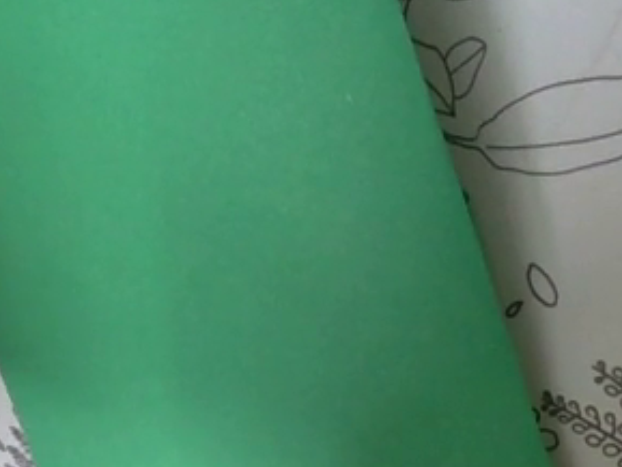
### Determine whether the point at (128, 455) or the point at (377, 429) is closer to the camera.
That's the point at (377, 429).

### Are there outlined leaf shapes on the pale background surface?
Yes, drawn in dark lines.

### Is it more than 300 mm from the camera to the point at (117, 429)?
No.

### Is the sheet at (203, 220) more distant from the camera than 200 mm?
No.

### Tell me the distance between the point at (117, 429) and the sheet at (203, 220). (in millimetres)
About 40 mm, straight-line.

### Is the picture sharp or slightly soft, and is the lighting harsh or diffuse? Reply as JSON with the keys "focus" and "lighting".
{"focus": "slightly soft", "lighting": "diffuse"}

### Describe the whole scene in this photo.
A plain green, flat-looking object fills most of the view, with its right edge running diagonally down the frame. It lies over a pale surface decorated with dark line drawings of leaves and sprigs, which shows along the right side and at the lower left corner.

